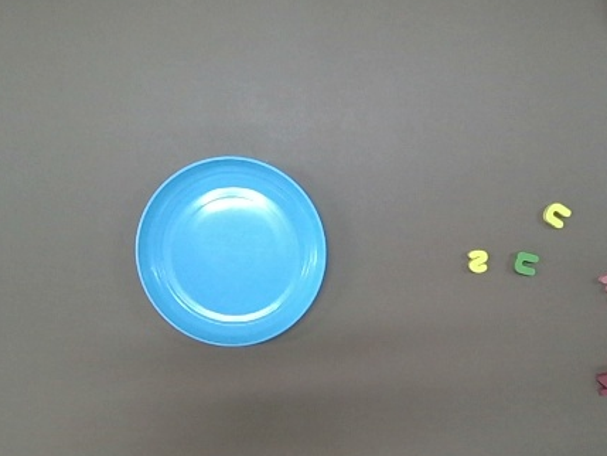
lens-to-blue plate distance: 58.3 cm
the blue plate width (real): 19.7 cm
